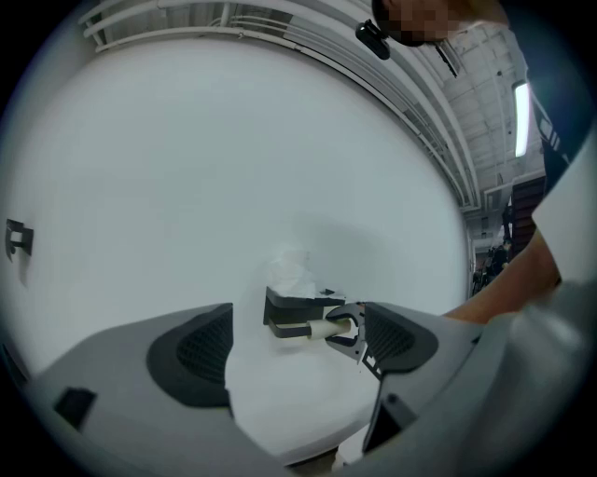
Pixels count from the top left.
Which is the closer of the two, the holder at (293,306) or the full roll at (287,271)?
the holder

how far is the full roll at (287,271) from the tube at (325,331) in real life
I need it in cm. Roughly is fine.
about 15 centimetres

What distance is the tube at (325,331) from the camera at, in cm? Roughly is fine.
about 26 centimetres

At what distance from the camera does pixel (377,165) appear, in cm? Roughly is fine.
about 57 centimetres

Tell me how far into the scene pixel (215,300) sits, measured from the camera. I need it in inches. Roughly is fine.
about 10 inches

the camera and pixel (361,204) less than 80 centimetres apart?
yes

